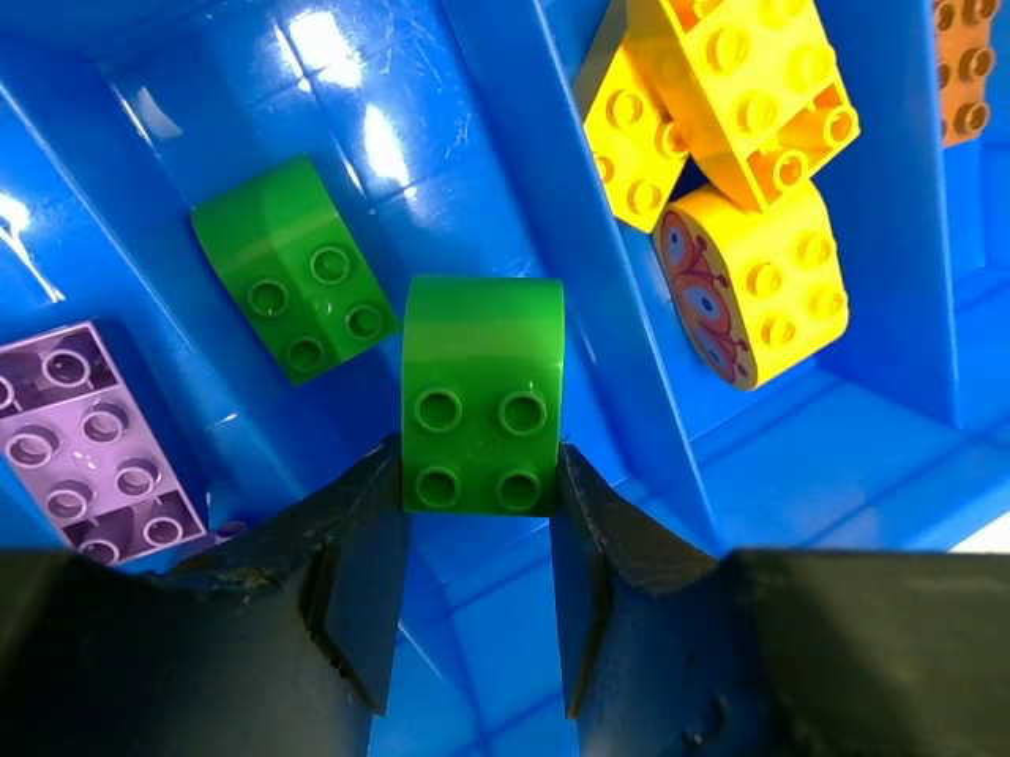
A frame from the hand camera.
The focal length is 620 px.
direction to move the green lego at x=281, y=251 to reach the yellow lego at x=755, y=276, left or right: right
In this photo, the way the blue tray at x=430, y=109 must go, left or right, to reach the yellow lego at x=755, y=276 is right.
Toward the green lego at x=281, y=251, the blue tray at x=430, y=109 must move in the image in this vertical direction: down.
